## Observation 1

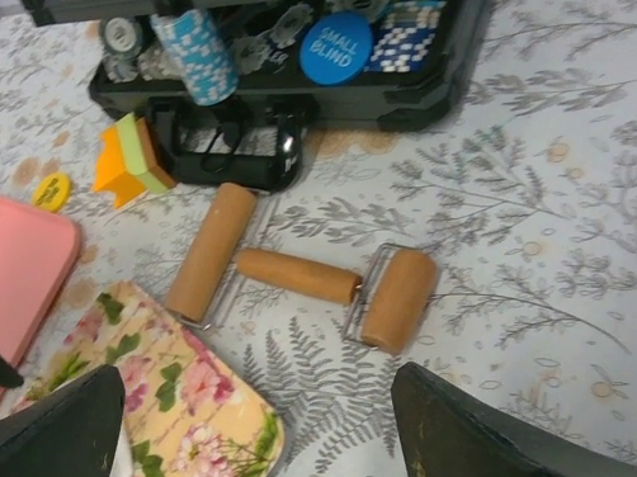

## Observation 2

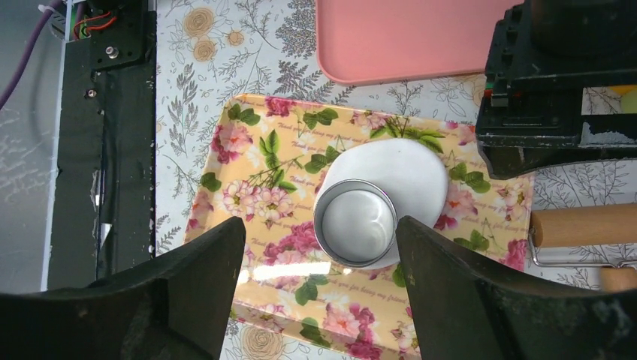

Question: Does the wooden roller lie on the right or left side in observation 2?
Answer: right

